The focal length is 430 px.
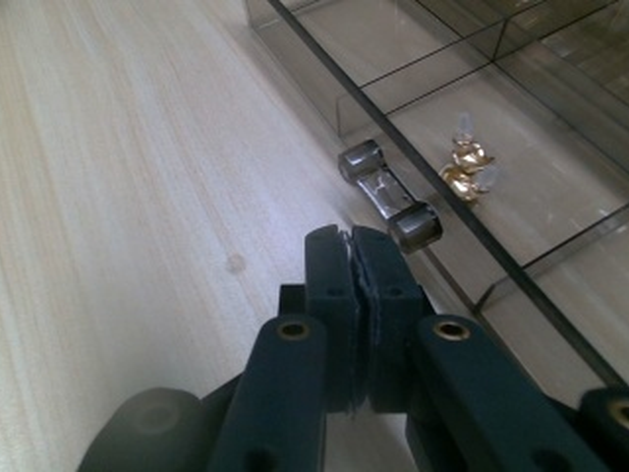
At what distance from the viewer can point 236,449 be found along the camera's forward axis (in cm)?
4.8

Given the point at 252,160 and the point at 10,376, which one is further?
the point at 252,160

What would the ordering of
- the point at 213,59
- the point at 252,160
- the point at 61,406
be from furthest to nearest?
1. the point at 213,59
2. the point at 252,160
3. the point at 61,406

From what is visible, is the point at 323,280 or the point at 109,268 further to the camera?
the point at 109,268

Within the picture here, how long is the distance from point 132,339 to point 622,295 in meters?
0.128

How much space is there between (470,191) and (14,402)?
136 millimetres

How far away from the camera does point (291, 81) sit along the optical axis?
15.9 cm

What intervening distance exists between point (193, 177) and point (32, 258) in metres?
0.054

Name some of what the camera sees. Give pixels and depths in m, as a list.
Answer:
- small gold ornament (466, 162): 0.134 m

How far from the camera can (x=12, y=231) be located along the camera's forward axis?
132 mm

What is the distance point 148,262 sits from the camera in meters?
0.123

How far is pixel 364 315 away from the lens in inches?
3.08

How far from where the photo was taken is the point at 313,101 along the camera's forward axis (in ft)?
0.501

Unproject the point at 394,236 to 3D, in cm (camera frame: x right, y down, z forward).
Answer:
(1.9, 0.0, 10.5)

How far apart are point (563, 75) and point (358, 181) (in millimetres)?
92

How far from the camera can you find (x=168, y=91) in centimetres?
16.1

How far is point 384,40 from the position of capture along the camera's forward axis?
167 millimetres

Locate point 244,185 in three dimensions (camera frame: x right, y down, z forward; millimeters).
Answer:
(-22, -16, 135)
